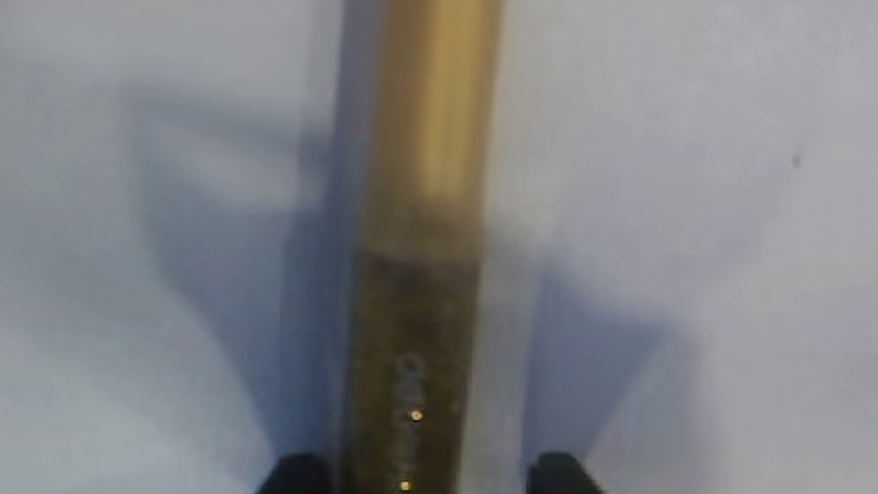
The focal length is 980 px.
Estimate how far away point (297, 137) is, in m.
0.107
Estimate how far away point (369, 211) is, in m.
0.105
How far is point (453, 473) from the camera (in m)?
0.109
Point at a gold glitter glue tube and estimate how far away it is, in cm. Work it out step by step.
Location: (419, 253)
Endpoints: (351, 353), (468, 364)
Apparent span = sqrt((468 - 351)^2 + (364 - 353)^2) = 118 px
Actual span: about 1.3 cm
Distance from the camera = focal length * actual span / apparent span = 980 * 1.3 / 118 = 10.8 cm
